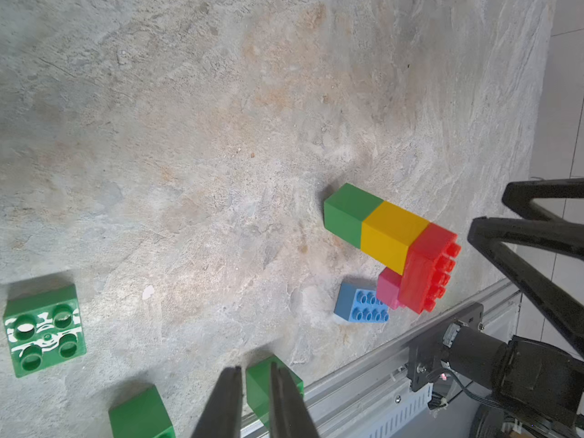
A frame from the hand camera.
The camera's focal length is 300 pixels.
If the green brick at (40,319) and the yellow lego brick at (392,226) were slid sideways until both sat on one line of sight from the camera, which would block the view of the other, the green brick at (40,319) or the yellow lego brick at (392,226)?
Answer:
the green brick
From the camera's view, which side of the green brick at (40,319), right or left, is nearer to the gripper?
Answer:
right
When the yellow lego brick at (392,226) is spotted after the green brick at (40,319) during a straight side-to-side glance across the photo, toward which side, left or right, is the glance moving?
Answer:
right
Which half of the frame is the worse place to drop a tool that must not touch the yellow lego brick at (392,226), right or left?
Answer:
right
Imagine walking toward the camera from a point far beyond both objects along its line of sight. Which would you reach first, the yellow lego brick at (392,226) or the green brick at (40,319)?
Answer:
the yellow lego brick
